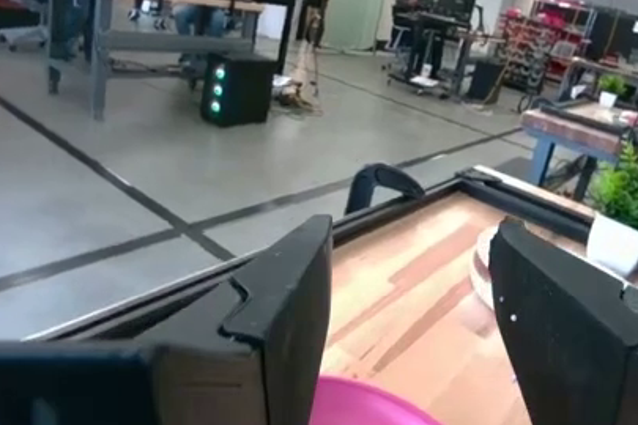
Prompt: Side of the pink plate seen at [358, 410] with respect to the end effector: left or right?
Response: left

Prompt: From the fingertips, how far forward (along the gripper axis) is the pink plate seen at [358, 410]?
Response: 15.6 centimetres

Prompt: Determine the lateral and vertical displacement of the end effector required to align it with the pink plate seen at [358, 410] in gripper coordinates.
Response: 2.1 centimetres to the left, 21.1 centimetres down

